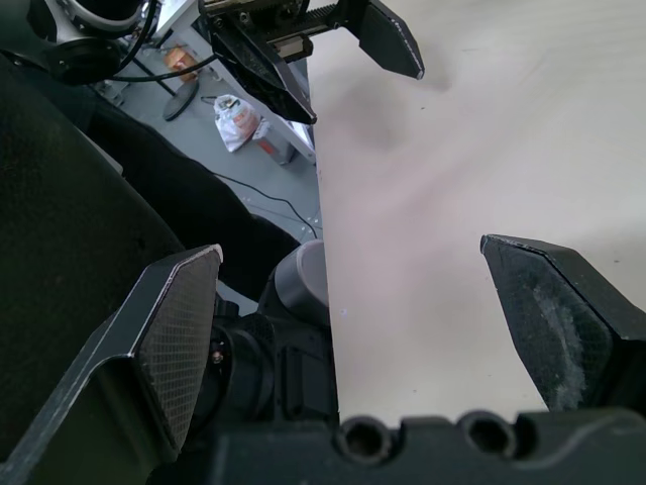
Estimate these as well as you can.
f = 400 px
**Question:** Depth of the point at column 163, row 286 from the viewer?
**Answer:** It's about 7.3 cm away.

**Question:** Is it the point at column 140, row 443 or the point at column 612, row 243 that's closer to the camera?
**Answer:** It's the point at column 140, row 443.

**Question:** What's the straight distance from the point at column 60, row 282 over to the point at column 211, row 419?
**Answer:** Somewhere around 14.0 cm.

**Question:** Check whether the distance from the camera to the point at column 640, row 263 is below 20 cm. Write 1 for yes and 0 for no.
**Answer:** 1

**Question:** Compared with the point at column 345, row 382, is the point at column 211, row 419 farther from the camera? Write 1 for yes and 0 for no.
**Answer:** 1

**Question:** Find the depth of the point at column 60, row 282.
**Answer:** Approximately 17.0 cm.

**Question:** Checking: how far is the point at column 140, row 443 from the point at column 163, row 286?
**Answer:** It comes to 2.7 cm.

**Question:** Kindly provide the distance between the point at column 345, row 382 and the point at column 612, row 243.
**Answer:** Estimated: 11.4 cm.

